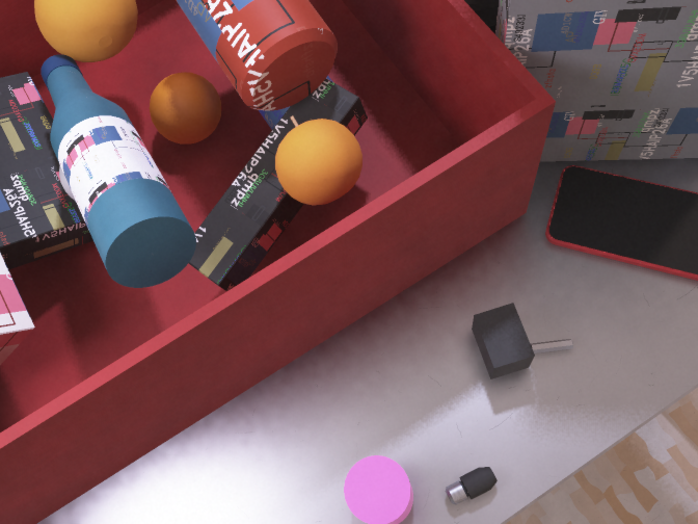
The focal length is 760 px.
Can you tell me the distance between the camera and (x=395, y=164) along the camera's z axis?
663 mm

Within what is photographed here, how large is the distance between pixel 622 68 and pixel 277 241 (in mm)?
301

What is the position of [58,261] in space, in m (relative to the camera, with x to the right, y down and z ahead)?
(-0.260, 0.000, 0.666)

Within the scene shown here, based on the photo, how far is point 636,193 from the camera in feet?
2.05

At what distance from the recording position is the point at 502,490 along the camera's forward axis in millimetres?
563

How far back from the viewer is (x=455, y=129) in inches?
25.59

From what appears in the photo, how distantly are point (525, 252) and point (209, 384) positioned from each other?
0.904 ft

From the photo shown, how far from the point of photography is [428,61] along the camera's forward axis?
615 mm

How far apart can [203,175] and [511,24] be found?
1.035ft

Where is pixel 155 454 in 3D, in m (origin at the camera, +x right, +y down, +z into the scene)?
(-0.155, 0.154, 0.599)

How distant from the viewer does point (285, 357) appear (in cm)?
59.5

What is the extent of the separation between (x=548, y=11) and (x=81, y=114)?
1.052ft

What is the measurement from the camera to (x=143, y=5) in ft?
2.45

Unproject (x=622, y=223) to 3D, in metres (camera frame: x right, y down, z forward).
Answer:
(0.220, -0.031, 0.617)

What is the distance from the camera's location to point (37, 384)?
0.63 meters

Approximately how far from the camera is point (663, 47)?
501mm
